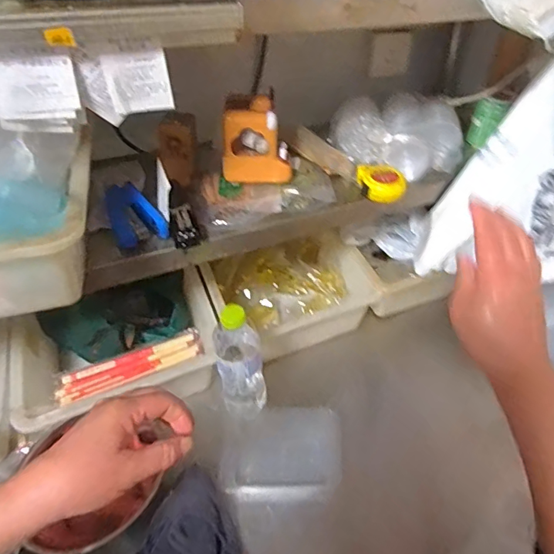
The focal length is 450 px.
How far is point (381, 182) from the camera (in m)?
0.676
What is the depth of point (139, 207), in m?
0.580
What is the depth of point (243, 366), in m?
0.634
